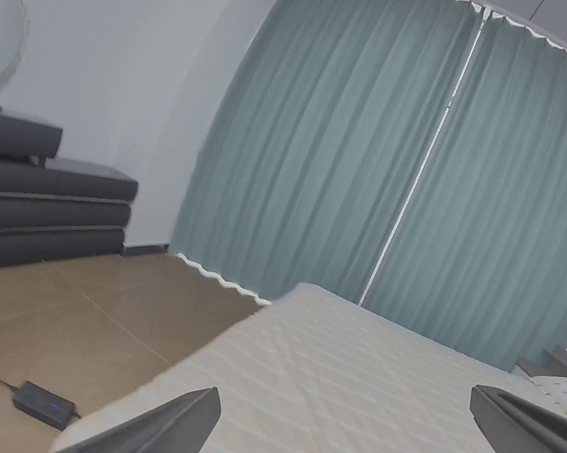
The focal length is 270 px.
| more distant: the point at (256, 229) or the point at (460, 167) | The point at (256, 229) |
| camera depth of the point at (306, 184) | 2.00 m |
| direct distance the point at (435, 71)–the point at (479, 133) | 0.56 m |
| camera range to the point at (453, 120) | 1.62 m |
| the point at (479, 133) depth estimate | 1.55 m |
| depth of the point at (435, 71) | 1.66 m |
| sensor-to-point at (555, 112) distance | 1.34 m |
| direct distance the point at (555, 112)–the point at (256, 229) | 2.46 m |
